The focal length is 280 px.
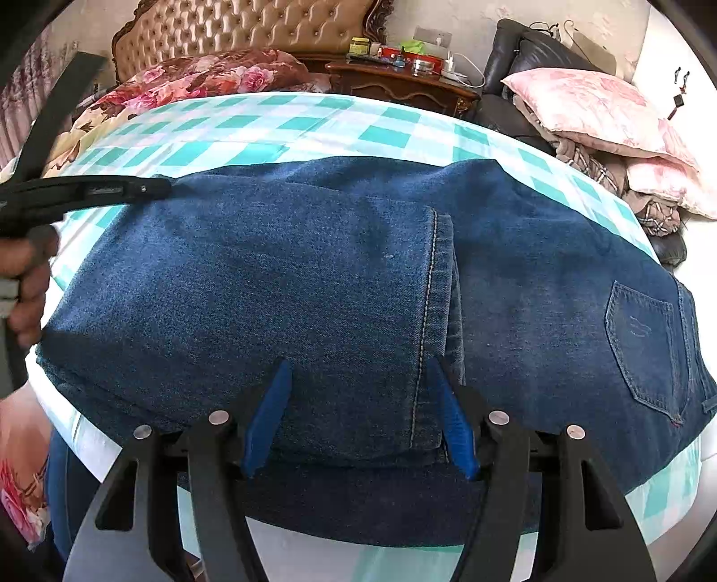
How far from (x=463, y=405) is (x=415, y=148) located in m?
0.292

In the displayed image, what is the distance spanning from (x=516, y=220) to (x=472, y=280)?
91 millimetres

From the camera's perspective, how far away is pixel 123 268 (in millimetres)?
138

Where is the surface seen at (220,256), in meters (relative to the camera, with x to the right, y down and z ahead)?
(-0.083, -0.025, 0.148)

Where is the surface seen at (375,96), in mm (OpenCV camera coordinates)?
(57, -755, 838)

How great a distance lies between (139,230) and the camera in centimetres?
15.7

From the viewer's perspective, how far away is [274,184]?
18.3cm

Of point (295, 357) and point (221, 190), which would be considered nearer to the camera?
point (295, 357)

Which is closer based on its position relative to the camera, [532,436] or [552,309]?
[532,436]

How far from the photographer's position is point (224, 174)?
0.664 ft

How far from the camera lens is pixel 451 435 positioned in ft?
0.271

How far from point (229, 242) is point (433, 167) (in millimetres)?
183

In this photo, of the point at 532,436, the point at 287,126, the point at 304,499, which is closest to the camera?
the point at 532,436

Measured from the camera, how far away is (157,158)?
0.862ft

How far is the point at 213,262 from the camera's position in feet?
0.477

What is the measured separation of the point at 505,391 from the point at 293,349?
0.353ft

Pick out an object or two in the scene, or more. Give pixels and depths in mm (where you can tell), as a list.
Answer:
- pink pillows [600,112]
- bed [313,120]: 319 mm
- pants [269,286]: 139 mm
- back pocket [641,340]
- tufted headboard [242,32]

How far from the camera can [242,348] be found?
121 mm
